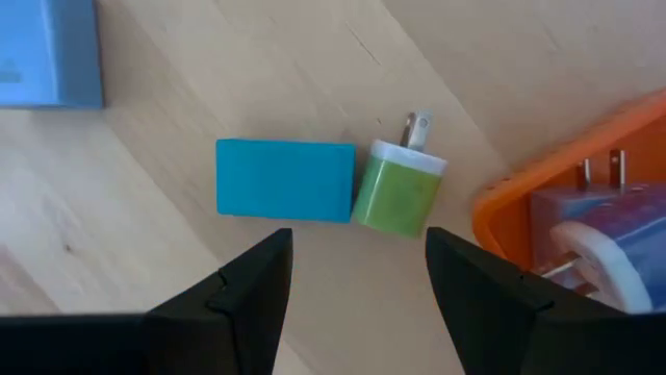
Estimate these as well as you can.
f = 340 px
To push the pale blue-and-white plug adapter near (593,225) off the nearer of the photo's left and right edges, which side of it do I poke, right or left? Left.
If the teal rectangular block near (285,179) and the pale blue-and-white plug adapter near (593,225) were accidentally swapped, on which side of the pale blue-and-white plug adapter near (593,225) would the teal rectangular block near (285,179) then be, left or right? Right.
